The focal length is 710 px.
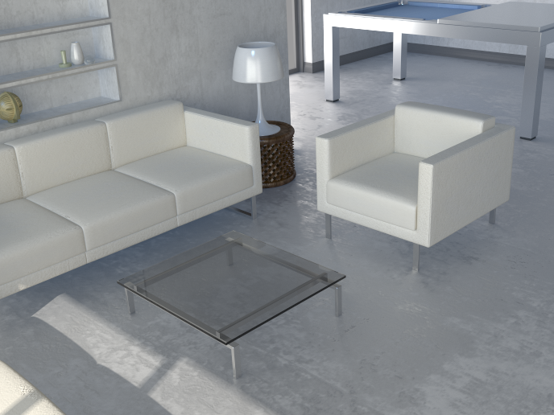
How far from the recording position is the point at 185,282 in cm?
326

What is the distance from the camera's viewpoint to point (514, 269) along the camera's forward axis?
3.64 m

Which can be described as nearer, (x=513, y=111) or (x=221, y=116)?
(x=221, y=116)

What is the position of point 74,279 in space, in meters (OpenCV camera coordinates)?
(-1.07, 0.38, 3.74)

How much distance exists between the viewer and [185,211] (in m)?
3.92

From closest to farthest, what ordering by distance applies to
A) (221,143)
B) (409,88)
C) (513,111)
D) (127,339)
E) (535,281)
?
(127,339)
(535,281)
(221,143)
(513,111)
(409,88)

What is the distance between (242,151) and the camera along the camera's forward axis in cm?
422

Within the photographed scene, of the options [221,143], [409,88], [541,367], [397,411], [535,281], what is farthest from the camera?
[409,88]

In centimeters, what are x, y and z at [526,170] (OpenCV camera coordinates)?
(170, -25, 491)

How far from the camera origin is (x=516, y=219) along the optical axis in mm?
4198

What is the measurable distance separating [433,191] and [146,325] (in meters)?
1.50

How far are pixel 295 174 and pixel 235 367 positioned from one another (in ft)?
7.60

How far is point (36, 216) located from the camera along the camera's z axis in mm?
3571

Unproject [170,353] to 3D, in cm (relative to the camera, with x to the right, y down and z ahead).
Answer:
(-46, 63, 308)

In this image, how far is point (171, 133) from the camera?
4.48m

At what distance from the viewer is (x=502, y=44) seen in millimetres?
7999

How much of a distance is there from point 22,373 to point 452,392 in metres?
1.76

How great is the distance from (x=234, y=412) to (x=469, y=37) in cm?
394

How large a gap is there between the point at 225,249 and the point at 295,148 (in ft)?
7.16

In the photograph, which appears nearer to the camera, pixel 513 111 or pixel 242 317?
pixel 242 317

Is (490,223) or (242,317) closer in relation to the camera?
(242,317)

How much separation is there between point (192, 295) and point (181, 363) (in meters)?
0.30

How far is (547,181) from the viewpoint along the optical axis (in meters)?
4.72
